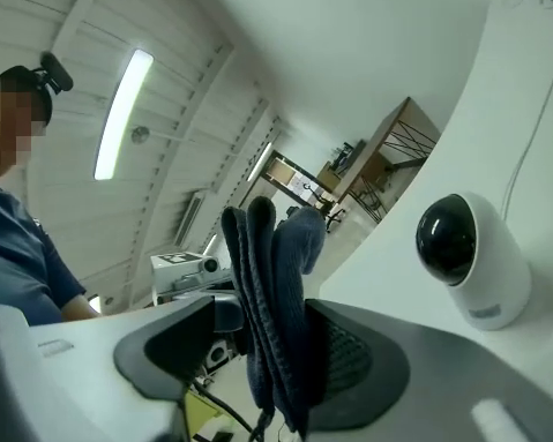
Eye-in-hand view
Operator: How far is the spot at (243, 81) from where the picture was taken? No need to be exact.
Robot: The spot at (243, 81) sits about 235 centimetres away.
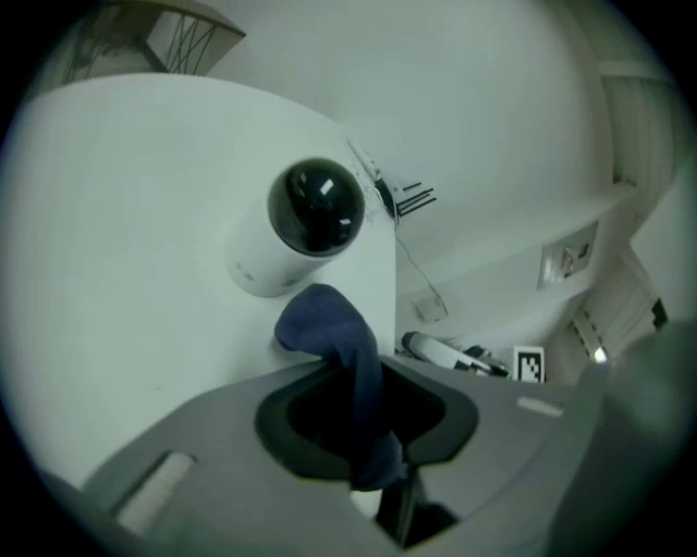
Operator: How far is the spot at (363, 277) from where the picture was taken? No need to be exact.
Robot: The spot at (363, 277) sits about 31 centimetres away.
